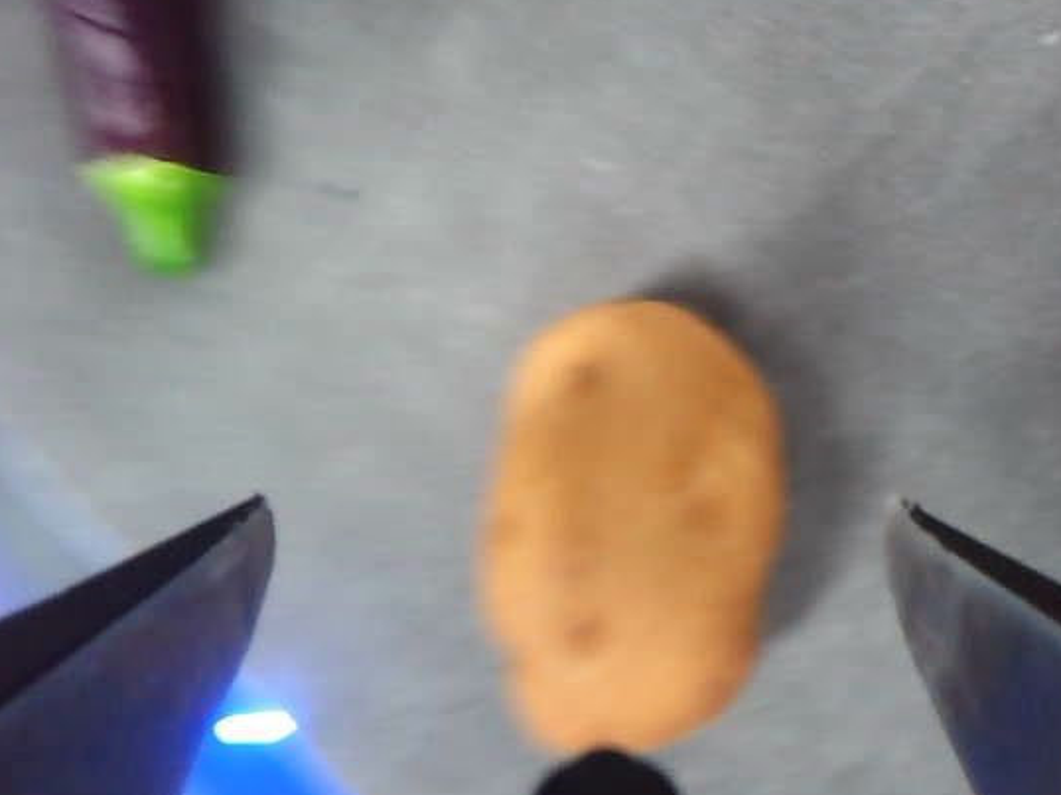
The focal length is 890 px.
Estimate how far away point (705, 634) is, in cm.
16.8
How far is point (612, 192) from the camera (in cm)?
22.4
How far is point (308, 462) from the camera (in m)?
0.242
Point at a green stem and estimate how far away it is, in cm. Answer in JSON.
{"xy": [162, 210], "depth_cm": 23.4}
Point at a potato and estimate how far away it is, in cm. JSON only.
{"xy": [634, 517], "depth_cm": 16.8}
